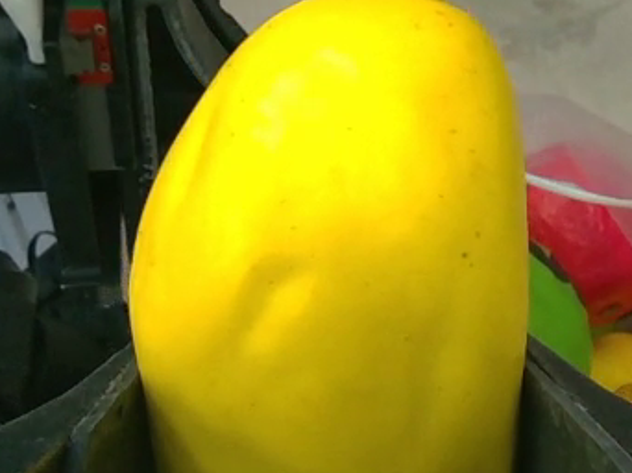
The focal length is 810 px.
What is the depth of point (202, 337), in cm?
10.3
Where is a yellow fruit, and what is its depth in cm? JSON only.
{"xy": [335, 285], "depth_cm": 10.1}
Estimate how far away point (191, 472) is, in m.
0.11
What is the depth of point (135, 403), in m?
0.10
